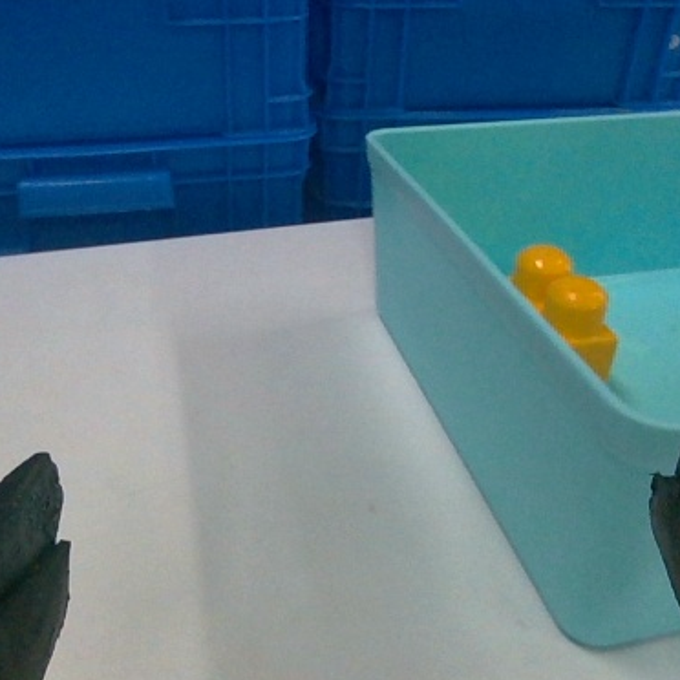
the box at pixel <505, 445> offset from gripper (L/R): right: 63 millimetres
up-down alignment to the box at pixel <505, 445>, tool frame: down: 110 millimetres
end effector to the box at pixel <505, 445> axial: 126 millimetres
